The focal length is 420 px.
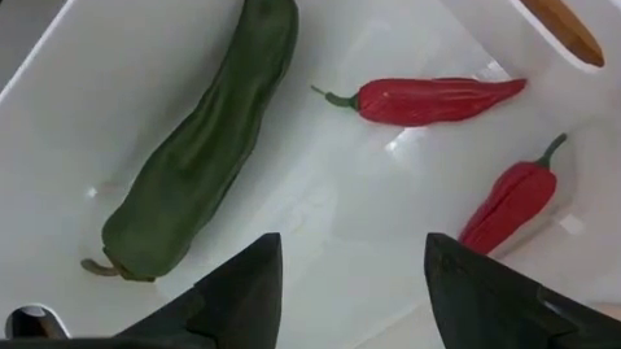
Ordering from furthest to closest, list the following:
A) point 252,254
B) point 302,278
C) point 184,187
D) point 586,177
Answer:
point 302,278 > point 184,187 > point 586,177 > point 252,254

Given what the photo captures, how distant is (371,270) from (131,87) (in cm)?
11.3

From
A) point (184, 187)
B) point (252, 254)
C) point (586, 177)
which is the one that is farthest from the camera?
point (184, 187)

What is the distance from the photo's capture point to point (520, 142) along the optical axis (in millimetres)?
144

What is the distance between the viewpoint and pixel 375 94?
0.153m

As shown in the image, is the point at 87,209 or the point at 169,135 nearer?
the point at 169,135

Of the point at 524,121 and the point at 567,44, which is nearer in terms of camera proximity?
the point at 567,44

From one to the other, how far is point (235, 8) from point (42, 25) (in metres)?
1.539

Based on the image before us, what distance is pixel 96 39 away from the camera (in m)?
0.123

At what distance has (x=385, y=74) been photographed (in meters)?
0.160

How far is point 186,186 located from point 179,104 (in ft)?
0.113

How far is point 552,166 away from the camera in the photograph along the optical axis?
0.140 metres

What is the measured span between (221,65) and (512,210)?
0.114m

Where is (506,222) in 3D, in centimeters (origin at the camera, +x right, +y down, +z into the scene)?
(6.7, 1.6, 14.2)

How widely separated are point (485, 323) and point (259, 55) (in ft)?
0.356

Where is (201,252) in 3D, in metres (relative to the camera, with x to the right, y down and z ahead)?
(-0.049, 0.035, 0.190)

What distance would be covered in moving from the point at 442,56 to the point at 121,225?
13.7 centimetres

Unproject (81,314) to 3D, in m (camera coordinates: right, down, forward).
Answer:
(-0.093, 0.057, 0.168)

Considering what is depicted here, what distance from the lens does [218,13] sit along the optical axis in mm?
145

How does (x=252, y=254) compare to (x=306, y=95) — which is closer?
(x=252, y=254)

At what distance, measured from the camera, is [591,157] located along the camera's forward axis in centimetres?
13.3

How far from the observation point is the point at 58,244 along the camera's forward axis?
0.567 ft

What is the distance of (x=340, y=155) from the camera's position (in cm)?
16.8
